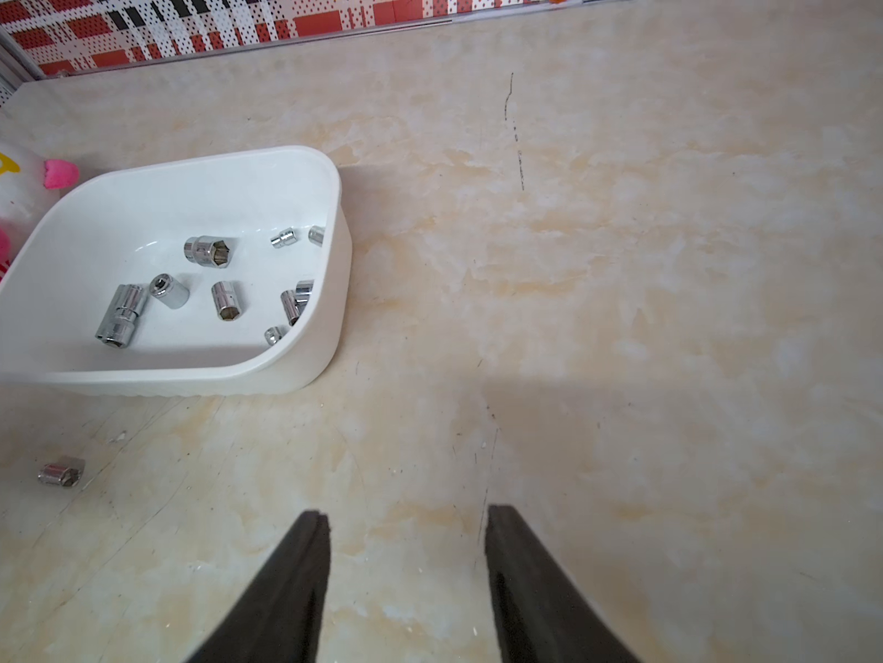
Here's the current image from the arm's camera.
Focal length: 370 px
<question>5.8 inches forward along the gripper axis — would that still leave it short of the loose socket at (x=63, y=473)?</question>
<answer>No.</answer>
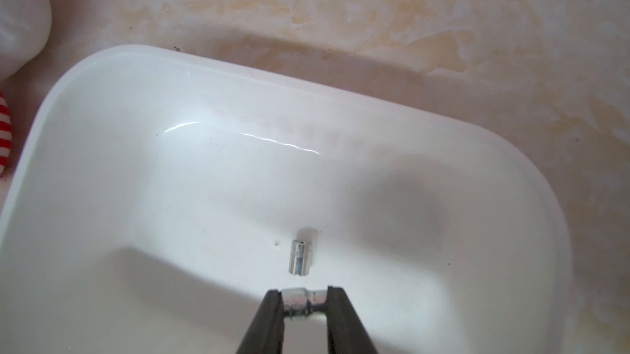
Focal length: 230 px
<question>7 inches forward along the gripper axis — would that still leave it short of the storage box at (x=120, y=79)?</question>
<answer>No.</answer>
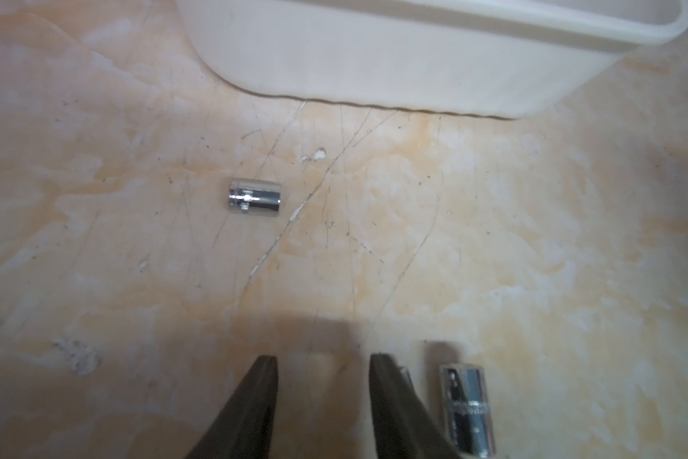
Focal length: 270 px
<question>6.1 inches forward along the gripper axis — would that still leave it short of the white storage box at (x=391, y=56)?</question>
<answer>No.</answer>
